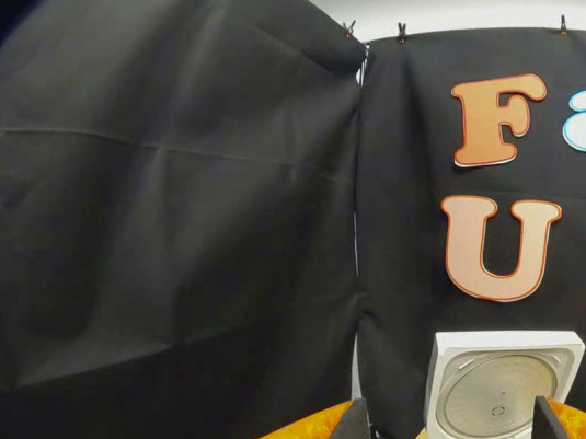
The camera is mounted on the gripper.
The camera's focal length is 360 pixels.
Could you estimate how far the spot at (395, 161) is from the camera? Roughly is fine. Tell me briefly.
It's 995 mm away.
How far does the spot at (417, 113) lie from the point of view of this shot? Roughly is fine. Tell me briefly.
I'd estimate 971 mm.
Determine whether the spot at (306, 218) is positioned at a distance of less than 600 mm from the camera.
No
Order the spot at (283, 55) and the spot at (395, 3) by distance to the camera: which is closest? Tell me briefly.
Pretty sure it's the spot at (283, 55).
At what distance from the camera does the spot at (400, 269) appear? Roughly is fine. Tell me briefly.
Depth: 958 mm.
